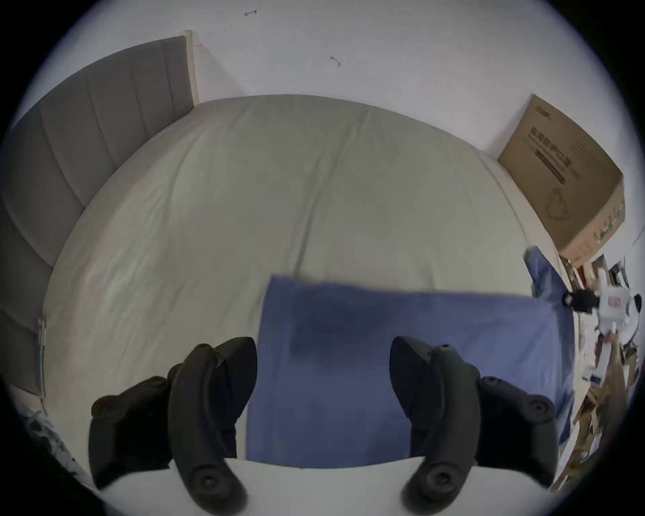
The spot at x=370, y=122 and the spot at x=260, y=280: which is further from the camera? -> The spot at x=370, y=122
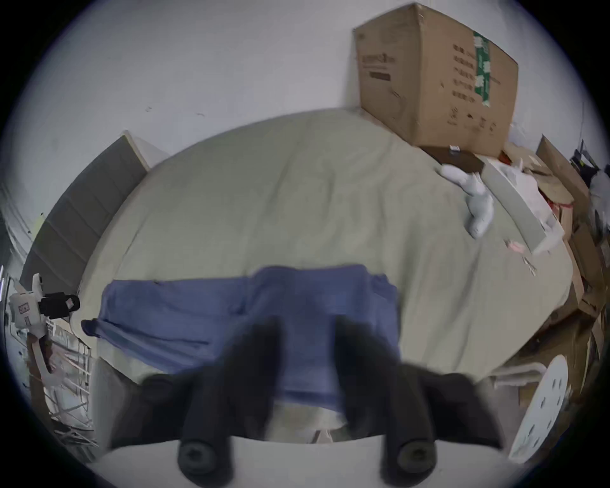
The spot at x=279, y=120 and the spot at x=239, y=283: which is further from the camera? -> The spot at x=279, y=120
